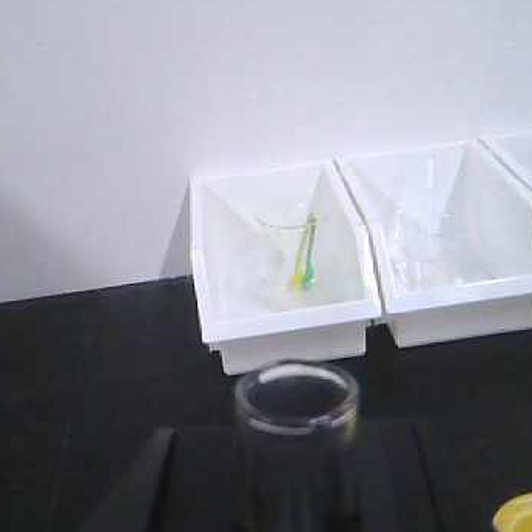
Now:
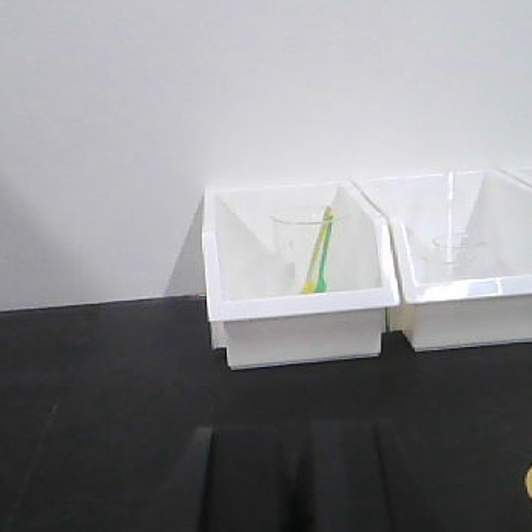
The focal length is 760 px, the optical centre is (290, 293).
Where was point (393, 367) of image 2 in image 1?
[378, 370]
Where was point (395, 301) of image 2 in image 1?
[377, 312]
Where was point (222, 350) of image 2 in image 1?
[217, 354]
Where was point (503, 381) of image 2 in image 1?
[479, 384]
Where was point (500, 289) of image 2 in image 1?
[476, 294]
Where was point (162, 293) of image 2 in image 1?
[157, 276]
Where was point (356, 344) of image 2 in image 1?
[343, 347]
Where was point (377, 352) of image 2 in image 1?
[362, 351]
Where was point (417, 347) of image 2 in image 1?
[400, 344]
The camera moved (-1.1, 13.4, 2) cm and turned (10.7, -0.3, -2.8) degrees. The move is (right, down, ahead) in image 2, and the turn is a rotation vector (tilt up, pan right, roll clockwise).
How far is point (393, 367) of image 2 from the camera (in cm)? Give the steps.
In image 1: (378, 370)
Lens distortion: small
With the camera's turn undone = (378, 370) rotated by (-10.7, 0.3, 2.8) degrees = (378, 523)
Disparity in y = 523 - 367 = 156 px
Pixels from centre = 523 - 293 = 230 px
Depth = (focal length * move down - pixels from centre * move ahead) / disparity = (760 * 13.4 - 230 * 2) / 156 = (10184 - 460) / 156 = 9724 / 156 = 62.3 cm
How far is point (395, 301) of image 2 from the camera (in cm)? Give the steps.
In image 1: (377, 312)
Lens distortion: small
With the camera's turn undone = (377, 312) rotated by (-10.7, 0.3, 2.8) degrees = (379, 461)
Disparity in y = 461 - 301 = 160 px
Pixels from centre = 461 - 293 = 168 px
Depth = (focal length * move down - pixels from centre * move ahead) / disparity = (760 * 13.4 - 168 * 2) / 160 = (10184 - 336) / 160 = 9848 / 160 = 61.5 cm
